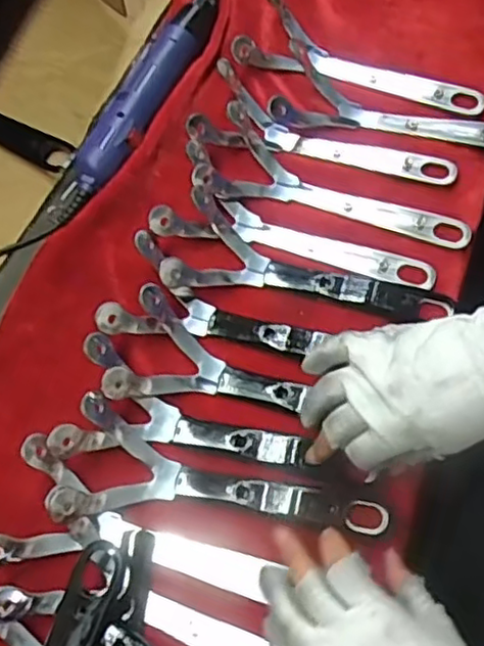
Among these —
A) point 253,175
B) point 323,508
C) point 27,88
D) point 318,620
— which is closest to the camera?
point 318,620

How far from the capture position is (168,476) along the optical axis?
46.2cm

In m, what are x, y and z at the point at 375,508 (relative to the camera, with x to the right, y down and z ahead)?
(0.091, 0.127, 0.445)

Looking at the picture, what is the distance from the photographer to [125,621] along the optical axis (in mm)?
419

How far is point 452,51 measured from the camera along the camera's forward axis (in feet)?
2.02

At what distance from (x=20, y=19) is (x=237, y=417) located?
459mm

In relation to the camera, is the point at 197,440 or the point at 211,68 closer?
the point at 197,440

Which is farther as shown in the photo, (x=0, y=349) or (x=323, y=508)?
(x=0, y=349)

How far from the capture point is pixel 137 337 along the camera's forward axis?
49.5cm

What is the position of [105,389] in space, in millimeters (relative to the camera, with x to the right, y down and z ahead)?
(-95, 47, 465)

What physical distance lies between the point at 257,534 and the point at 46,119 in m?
0.41

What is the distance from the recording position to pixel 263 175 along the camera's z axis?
0.57m

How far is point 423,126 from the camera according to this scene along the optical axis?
22.86 inches

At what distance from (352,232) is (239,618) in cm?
30.4

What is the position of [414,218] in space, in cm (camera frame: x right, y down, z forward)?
(13.9, -8.4, 53.4)

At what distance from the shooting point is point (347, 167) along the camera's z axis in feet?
1.86

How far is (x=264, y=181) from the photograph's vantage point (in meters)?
0.57

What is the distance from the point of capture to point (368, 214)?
54.4cm

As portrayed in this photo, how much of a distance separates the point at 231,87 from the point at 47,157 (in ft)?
0.56

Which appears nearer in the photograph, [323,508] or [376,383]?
[376,383]

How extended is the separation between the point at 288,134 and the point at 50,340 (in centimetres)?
26.4

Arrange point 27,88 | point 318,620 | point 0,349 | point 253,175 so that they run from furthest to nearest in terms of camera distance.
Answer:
point 27,88, point 253,175, point 0,349, point 318,620

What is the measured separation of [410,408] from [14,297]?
0.33 m
